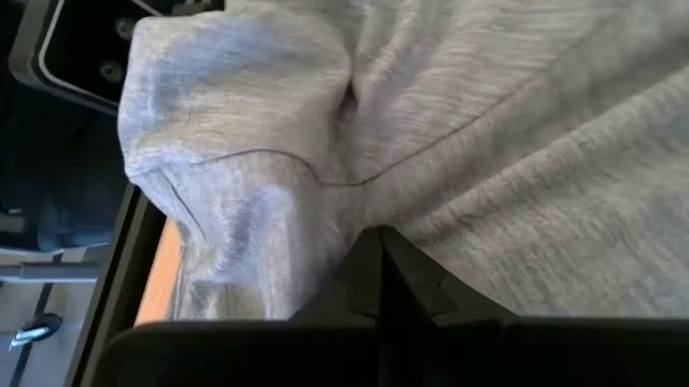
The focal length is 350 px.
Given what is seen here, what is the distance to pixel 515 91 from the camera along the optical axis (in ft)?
0.335

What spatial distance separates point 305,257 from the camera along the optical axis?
10.1 cm

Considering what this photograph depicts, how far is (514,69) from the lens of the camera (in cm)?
10.3

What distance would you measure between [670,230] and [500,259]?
0.039 meters

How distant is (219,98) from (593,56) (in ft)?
0.374

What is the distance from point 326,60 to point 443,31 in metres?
0.039

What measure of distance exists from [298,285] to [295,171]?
34 millimetres

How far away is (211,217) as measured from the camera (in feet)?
0.367

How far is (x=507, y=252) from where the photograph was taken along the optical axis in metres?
0.096

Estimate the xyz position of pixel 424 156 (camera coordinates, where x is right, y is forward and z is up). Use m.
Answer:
(0.025, 0.107, 0.012)

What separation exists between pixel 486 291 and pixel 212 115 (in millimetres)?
99

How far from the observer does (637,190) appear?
9.0 centimetres

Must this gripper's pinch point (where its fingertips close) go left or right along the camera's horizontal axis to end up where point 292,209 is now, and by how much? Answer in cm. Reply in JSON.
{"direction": "left", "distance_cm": 2.6}

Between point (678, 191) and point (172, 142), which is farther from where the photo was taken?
point (172, 142)

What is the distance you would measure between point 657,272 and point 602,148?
3.3 centimetres

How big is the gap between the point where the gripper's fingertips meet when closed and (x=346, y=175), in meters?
0.027

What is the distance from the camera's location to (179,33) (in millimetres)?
116

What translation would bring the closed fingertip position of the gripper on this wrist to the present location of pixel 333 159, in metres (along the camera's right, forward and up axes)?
(-0.014, 0.006, 0.030)

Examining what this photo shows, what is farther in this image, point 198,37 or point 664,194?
point 198,37

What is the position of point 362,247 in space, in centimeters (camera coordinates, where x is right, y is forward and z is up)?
(0.5, 9.0, -1.4)

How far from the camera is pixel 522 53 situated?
0.340 feet

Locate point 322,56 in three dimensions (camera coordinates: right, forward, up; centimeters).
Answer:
(-0.7, 11.7, 4.6)

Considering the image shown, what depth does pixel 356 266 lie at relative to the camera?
3.11 inches

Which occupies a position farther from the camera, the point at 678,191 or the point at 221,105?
the point at 221,105
